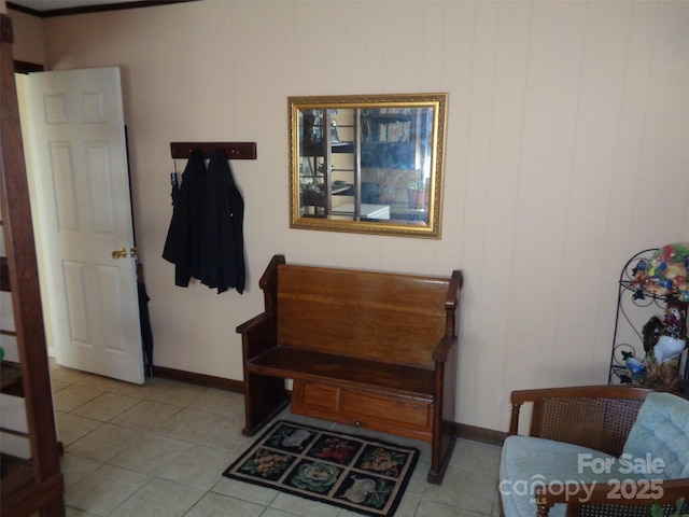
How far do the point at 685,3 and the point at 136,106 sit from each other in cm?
296

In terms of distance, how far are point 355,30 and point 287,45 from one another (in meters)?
0.40

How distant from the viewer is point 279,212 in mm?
3006

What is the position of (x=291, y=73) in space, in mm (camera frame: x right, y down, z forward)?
(-295, -1022, 2830)

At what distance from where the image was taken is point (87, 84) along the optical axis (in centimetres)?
309

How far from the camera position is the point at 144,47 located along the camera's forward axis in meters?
3.14

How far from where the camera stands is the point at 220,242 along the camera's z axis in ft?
9.86

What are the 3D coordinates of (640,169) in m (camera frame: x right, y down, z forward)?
(1.33, -0.40, 2.29)

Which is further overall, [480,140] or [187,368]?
[187,368]

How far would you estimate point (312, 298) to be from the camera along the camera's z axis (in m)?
2.89

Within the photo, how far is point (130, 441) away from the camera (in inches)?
110

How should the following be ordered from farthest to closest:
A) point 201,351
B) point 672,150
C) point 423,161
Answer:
point 201,351
point 423,161
point 672,150

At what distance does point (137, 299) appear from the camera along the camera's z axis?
3273mm

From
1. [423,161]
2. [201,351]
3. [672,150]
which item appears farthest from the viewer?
[201,351]

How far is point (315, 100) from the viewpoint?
2779 millimetres

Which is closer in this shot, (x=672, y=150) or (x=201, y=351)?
(x=672, y=150)

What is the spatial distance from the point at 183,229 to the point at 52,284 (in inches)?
49.3

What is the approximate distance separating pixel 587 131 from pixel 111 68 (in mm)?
2615

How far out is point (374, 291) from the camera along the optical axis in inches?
108

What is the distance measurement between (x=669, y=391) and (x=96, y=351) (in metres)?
3.31

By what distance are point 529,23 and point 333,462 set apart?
2.31m

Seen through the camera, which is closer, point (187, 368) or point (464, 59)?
point (464, 59)

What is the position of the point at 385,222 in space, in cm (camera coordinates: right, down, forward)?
(22, -19, 276)
